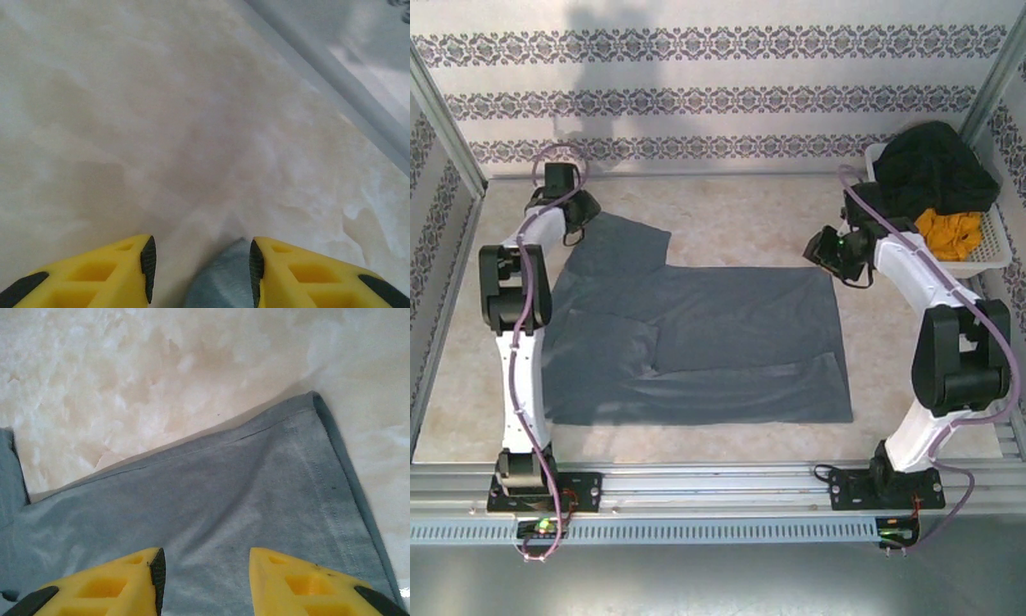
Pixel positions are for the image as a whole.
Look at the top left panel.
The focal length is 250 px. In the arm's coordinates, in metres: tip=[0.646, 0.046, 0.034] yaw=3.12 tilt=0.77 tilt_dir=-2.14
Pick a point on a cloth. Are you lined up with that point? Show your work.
Cloth: at (221, 282)
Going straight down, the gripper lands at: (191, 244)
Offset right in the picture: about 0.014 m
Offset up in the picture: about -0.017 m
Picture right, in the arm's axes = (cos(yaw), sin(yaw)) = (cos(3.12), sin(3.12)) = (-1.000, 0.022)
Picture up, in the arm's axes = (-sin(yaw), cos(yaw)) = (-0.022, -1.000)
Move = offset right * picture right + offset up * picture up = 0.014 * (-1.000, 0.022) + (-0.017) * (-0.022, -1.000) = (-0.014, 0.017) m
Target = tip + move = (0.646, 0.046) + (-0.014, 0.017) = (0.632, 0.063) m
Distance to move = sqrt((-0.014)^2 + 0.017^2) = 0.022 m
Lined up (within 0.02 m)? 0.022 >= 0.02, so no
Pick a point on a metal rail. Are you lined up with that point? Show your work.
Metal rail: at (333, 71)
Going straight down, the gripper lands at: (191, 244)
Offset right in the picture: about 0.094 m
Offset up in the picture: about 0.098 m
Picture right, in the arm's axes = (cos(yaw), sin(yaw)) = (cos(3.12), sin(3.12)) = (-1.000, 0.022)
Picture up, in the arm's axes = (-sin(yaw), cos(yaw)) = (-0.022, -1.000)
Move = offset right * picture right + offset up * picture up = 0.094 * (-1.000, 0.022) + 0.098 * (-0.022, -1.000) = (-0.096, -0.096) m
Target = tip + move = (0.646, 0.046) + (-0.096, -0.096) = (0.550, -0.050) m
Distance to move = sqrt((-0.096)^2 + (-0.096)^2) = 0.136 m
Lined up (within 0.02 m)? 0.136 >= 0.02, so no
